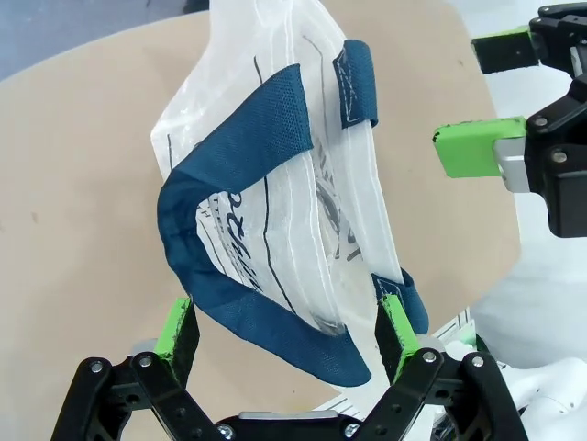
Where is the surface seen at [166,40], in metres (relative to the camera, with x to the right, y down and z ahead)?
(-0.175, -0.257, 0.358)

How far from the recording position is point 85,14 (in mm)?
935

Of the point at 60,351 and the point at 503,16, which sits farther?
the point at 503,16

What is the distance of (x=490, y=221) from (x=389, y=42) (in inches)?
15.44

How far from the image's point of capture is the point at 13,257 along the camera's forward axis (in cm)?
29.8

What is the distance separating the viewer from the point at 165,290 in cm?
37.5

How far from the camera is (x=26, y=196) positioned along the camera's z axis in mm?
304

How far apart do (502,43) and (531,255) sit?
103.1cm

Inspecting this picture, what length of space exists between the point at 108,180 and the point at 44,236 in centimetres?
10.8

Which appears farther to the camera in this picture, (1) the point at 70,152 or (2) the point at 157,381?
(1) the point at 70,152

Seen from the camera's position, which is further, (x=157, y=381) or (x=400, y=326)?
(x=400, y=326)

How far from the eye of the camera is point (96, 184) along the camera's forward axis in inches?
13.37

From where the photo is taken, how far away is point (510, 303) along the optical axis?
1.056 m

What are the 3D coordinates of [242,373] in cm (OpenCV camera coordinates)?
(-7.7, 18.2, 41.2)

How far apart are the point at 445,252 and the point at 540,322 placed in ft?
2.625

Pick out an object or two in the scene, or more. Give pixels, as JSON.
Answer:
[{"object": "navy handle strap", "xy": [238, 147]}]

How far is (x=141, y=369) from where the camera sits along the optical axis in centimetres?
9.0

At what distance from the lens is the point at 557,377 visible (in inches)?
22.62
